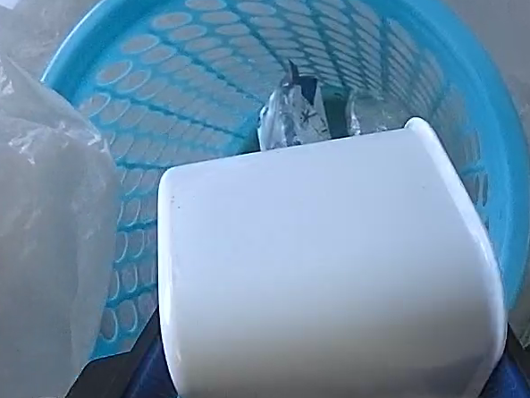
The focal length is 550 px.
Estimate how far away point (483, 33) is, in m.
0.468
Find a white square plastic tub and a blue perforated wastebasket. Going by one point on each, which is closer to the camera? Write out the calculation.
White square plastic tub: at (322, 281), depth ~ 9.0 cm
Blue perforated wastebasket: at (474, 109), depth ~ 24.3 cm
Comparison: 9.0 < 24.3
Closer: white square plastic tub
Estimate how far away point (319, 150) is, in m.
0.112
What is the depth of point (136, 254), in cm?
35.2
